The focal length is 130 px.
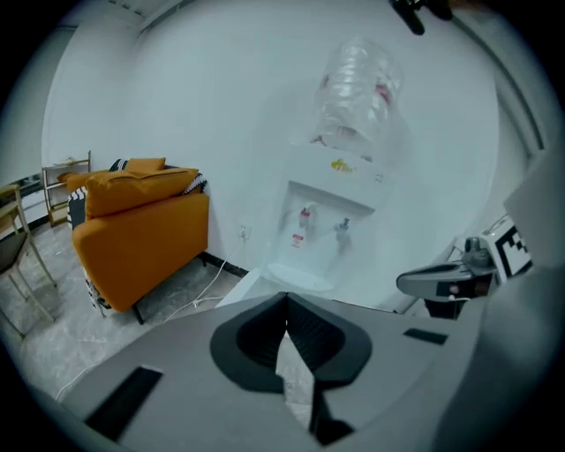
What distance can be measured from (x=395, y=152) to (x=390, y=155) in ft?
0.115

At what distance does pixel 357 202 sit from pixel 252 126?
0.599 meters

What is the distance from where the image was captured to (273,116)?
51.9 cm

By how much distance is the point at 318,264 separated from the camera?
427 mm

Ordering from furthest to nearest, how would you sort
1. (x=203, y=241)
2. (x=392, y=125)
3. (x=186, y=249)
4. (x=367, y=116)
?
(x=203, y=241) > (x=186, y=249) > (x=392, y=125) > (x=367, y=116)

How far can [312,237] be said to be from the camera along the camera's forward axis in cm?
40.4

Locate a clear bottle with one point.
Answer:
(358,89)

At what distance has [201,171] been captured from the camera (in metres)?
0.685

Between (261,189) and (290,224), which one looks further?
(261,189)

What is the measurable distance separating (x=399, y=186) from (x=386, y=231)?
0.771 ft

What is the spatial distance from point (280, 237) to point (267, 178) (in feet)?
1.122

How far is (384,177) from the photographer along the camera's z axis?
27.5cm

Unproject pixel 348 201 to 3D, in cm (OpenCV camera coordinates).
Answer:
(17.7, -6.7, 34.1)

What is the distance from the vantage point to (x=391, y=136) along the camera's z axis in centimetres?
44.0

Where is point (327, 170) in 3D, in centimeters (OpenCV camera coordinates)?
(10.7, -13.5, 30.2)

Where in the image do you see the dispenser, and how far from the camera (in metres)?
(332,221), 0.375 metres

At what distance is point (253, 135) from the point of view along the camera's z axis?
56.6cm

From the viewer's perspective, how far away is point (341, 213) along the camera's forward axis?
1.184 feet

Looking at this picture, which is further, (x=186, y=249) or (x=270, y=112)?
(x=186, y=249)
